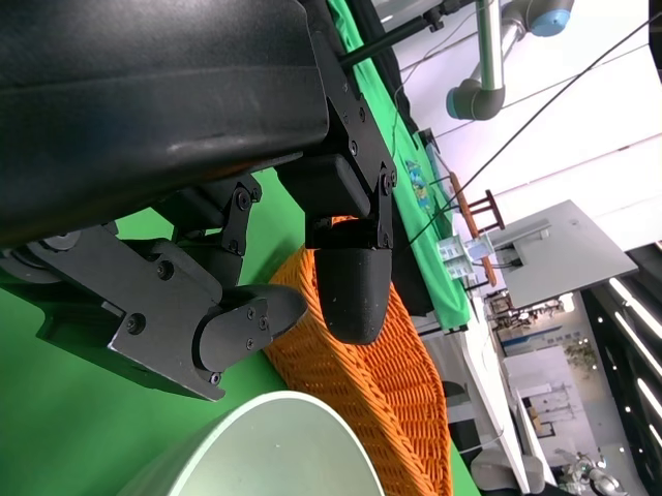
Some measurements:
Between the spot at pixel [454, 470] and the spot at pixel [517, 284], how far is it, in metres? Reply in plain English.
Measured point to point, the spot at pixel [517, 284] and the spot at pixel [454, 470] are 0.74 m apart.
I'd like to know how much farther the spot at pixel [486, 128] is than the spot at pixel [517, 284] from where the camera is. Measure in metres. Reply in plain English.
The spot at pixel [486, 128] sits deeper in the scene than the spot at pixel [517, 284], by 0.54 m.
Could you check if the spot at pixel [454, 470] is closer to the camera than 1 m?
yes
What depth would a depth sensor at the camera report for the spot at pixel [448, 60], in metres? Reply in plain English.
The depth of the spot at pixel [448, 60] is 1.67 m.
